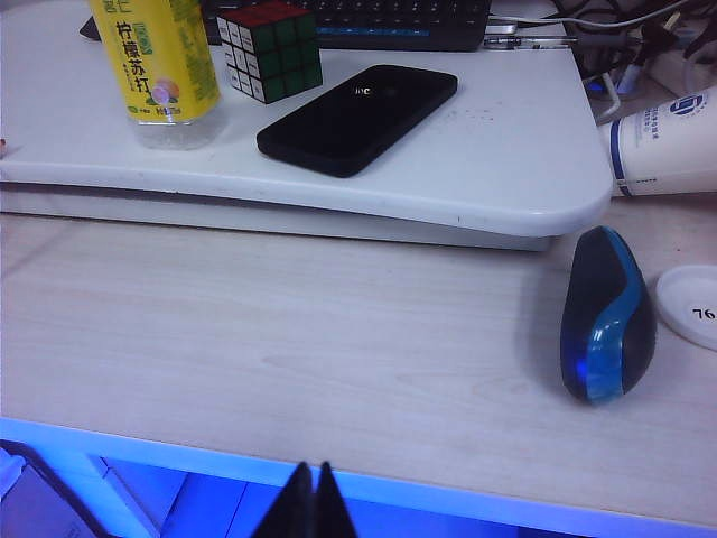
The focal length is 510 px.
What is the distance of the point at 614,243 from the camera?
0.259 meters

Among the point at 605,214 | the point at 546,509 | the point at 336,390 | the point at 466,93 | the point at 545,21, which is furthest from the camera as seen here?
the point at 545,21

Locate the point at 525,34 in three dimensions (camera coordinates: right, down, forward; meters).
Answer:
(0.154, -0.223, 0.490)

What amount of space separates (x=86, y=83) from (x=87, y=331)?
280 mm

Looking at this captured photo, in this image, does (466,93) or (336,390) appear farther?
(466,93)

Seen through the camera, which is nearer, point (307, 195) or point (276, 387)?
point (276, 387)

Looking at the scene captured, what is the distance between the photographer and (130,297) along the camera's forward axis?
1.087 ft

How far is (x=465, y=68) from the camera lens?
17.53 inches

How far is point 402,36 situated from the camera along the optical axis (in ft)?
1.568

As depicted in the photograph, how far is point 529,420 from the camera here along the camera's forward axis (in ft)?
0.815

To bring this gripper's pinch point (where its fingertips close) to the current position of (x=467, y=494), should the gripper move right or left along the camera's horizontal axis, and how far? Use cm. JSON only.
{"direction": "right", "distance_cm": 5.4}

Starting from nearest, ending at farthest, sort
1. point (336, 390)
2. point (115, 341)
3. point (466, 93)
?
point (336, 390) < point (115, 341) < point (466, 93)

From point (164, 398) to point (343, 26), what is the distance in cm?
38.6

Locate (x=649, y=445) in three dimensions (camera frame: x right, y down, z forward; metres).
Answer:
(0.131, 0.082, 0.235)

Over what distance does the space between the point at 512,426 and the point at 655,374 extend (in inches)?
3.29

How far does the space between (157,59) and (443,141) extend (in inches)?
7.49

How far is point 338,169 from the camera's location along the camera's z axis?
31.8cm

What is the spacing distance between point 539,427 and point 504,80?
292 millimetres

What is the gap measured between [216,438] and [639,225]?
30.7cm

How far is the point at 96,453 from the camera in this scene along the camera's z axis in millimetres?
260

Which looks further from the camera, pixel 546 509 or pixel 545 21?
pixel 545 21

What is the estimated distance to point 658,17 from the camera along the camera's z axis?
540 millimetres

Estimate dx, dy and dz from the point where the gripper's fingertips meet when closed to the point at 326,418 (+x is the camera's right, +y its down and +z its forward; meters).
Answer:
(-0.010, 0.039, 0.160)

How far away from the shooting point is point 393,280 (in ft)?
1.082

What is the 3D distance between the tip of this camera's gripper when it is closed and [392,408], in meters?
0.167

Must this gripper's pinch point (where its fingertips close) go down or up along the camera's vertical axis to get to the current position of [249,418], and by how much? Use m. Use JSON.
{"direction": "down", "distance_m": 0.039}

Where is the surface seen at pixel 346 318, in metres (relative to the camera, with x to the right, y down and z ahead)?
(-0.011, 0.031, 0.307)
